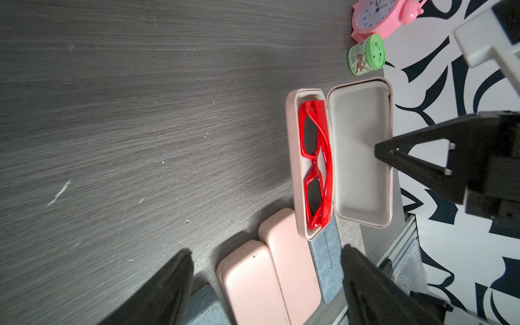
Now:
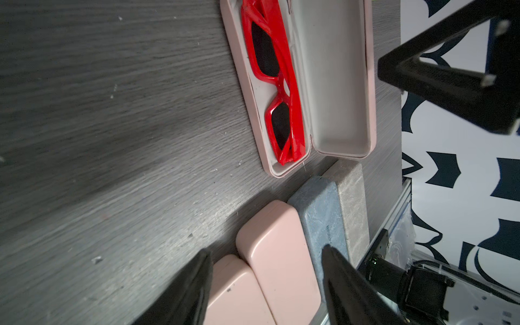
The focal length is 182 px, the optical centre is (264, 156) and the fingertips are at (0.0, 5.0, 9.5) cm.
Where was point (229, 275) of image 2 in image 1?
[254, 247]
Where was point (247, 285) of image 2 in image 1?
[265, 258]
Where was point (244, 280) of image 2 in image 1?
[263, 253]
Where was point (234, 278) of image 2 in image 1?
[257, 250]
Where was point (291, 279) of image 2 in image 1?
[295, 267]
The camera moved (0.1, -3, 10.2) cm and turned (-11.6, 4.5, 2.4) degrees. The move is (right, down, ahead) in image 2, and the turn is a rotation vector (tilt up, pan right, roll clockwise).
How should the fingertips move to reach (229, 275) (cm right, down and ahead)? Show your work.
Same point in image 1: (254, 247)
Lens distortion: small
With the camera's turn undone = (254, 247) rotated by (11.6, -4.5, -2.4) degrees = (244, 206)
Disparity in y = 206 − 275 = -69 px
Pixels from centre = 206 − 156 = 50 px
Depth = (focal length × move down − pixels from centre × move ahead) / disparity = (182 × (-3) − 50 × 10.2) / (-69) = (-546 − 510) / (-69) = -1056 / (-69) = 15.3 cm
Right of the camera ≈ -3.0 cm
Down from the camera ≈ 9.3 cm
Offset = (right, down, depth) − fingertips = (-3.0, 9.3, 15.3) − (0.0, 5.0, 9.5) = (-3.0, 4.3, 5.8) cm
Would the fingertips close on that exact spot? no
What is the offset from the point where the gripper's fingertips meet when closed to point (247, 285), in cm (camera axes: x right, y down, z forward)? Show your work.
Same point in image 1: (265, 258)
Lens distortion: small
With the camera's turn undone = (265, 258) rotated by (11.6, -4.5, -2.4) degrees = (254, 214)
Disparity in y = 214 − 285 = -71 px
Pixels from centre = 214 − 156 = 58 px
Depth = (focal length × move down − pixels from centre × move ahead) / disparity = (182 × (-3) − 58 × 10.2) / (-71) = (-546 − 591.6) / (-71) = -1137.6 / (-71) = 16.0 cm
Right of the camera ≈ -1.5 cm
Down from the camera ≈ 10.6 cm
Offset = (right, down, depth) − fingertips = (-1.5, 10.6, 16.0) − (0.0, 5.0, 9.5) = (-1.5, 5.6, 6.5) cm
Would the fingertips close on that exact spot? no
